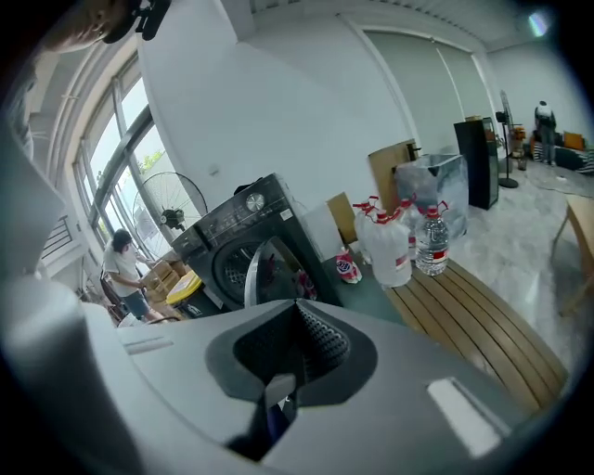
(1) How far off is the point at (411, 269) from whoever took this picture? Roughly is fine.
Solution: 34 in
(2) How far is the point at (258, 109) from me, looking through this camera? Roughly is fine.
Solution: 38 in
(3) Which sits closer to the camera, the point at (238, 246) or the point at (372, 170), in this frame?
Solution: The point at (238, 246)
